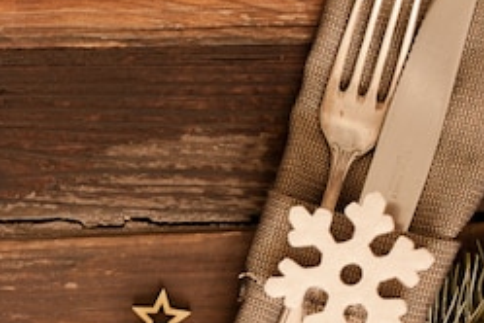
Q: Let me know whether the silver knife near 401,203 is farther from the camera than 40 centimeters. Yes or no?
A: Yes
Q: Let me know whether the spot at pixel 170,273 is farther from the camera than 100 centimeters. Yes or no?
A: No
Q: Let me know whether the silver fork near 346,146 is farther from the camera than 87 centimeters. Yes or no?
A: No
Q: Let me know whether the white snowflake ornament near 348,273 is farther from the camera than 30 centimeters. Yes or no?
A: Yes
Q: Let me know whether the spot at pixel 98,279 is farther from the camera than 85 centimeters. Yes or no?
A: No
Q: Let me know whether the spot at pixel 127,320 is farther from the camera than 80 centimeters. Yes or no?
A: No
